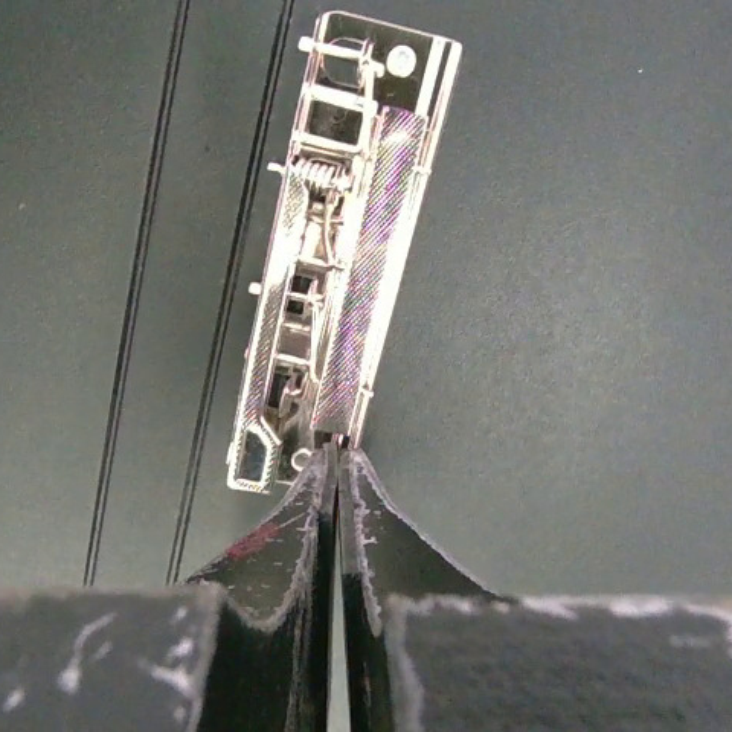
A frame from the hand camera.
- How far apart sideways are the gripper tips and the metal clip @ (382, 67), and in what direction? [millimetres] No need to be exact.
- right 9 millimetres
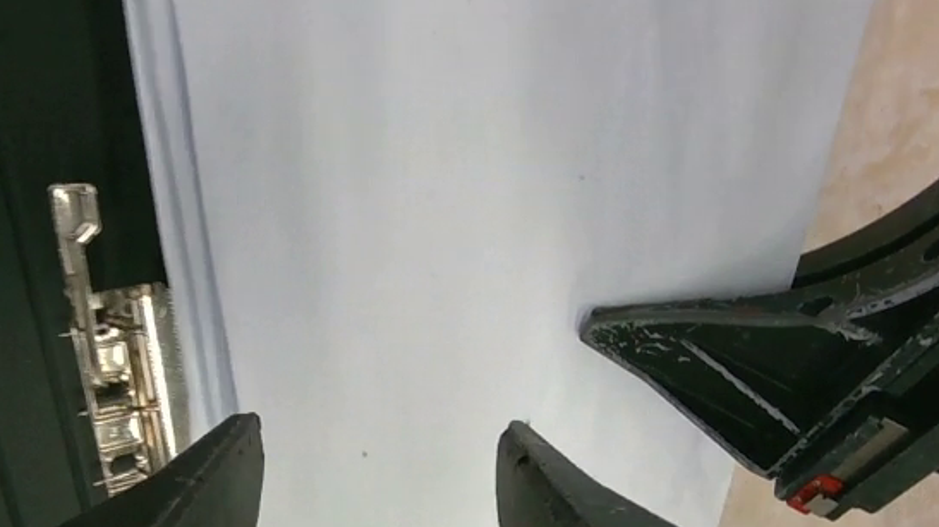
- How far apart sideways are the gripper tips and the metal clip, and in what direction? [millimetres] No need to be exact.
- left 74 millimetres
